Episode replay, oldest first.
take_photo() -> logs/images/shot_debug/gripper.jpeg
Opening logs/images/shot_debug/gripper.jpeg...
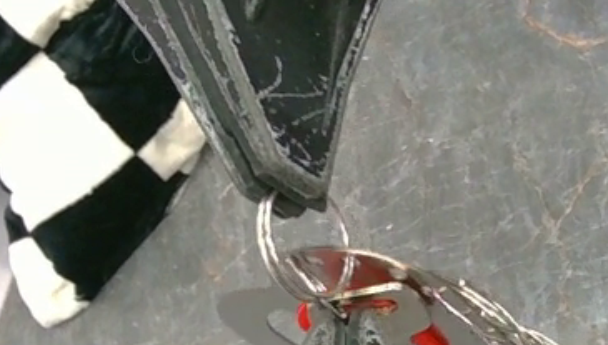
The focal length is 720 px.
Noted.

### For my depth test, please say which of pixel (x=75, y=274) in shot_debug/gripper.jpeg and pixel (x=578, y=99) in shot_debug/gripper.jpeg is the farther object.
pixel (x=75, y=274) in shot_debug/gripper.jpeg

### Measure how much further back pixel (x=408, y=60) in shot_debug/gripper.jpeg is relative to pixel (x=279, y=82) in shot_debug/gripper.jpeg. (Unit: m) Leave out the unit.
0.503

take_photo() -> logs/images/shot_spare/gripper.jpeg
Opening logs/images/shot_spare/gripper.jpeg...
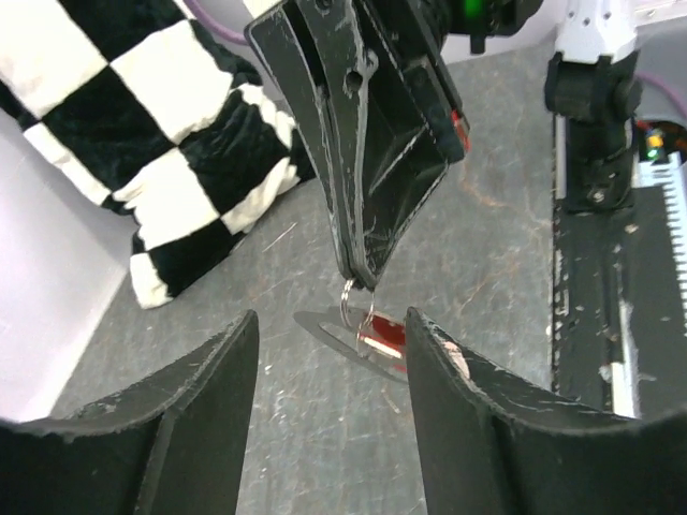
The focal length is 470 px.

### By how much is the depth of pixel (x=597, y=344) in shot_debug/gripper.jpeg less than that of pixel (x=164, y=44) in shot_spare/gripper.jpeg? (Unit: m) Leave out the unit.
0.245

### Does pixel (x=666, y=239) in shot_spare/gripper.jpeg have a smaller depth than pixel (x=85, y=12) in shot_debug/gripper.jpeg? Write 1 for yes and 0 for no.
1

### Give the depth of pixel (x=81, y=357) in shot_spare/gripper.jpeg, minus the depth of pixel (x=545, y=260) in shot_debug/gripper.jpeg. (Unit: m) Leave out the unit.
0.286

